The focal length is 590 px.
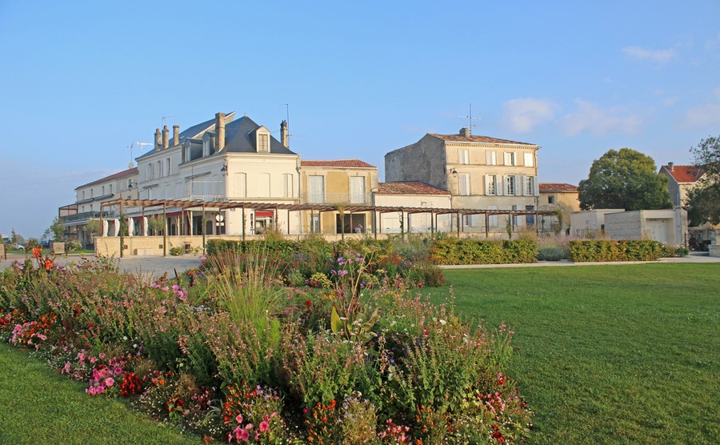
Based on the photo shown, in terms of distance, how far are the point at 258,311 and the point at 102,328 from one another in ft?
5.22

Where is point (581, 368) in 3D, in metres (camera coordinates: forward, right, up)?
(5.00, 1.86, -1.23)

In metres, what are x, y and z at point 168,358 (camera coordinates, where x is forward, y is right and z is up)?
(4.64, -1.50, -1.06)

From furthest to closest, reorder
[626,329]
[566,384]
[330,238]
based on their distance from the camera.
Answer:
[330,238] → [626,329] → [566,384]

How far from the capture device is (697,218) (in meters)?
40.8

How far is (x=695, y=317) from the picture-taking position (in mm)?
7520

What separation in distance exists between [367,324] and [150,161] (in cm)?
4803

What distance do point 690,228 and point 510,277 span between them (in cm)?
3355

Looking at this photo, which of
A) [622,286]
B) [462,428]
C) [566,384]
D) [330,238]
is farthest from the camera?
[330,238]

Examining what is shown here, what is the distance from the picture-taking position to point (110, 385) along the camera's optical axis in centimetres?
451

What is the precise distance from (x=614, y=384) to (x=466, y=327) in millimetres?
1252

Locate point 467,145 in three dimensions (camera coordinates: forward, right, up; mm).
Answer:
(47594, 8628, 6190)

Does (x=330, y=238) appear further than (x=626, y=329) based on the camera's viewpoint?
Yes

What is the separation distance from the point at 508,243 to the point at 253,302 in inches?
614

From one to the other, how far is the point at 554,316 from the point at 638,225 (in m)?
28.6

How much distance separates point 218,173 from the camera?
40.7 metres

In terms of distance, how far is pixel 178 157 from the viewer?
149 feet

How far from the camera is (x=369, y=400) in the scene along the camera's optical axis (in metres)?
3.62

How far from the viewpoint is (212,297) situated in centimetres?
594

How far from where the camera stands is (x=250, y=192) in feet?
133

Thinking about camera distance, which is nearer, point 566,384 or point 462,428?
point 462,428

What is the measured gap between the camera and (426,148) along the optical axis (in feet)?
163

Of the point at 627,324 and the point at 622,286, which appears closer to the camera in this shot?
the point at 627,324
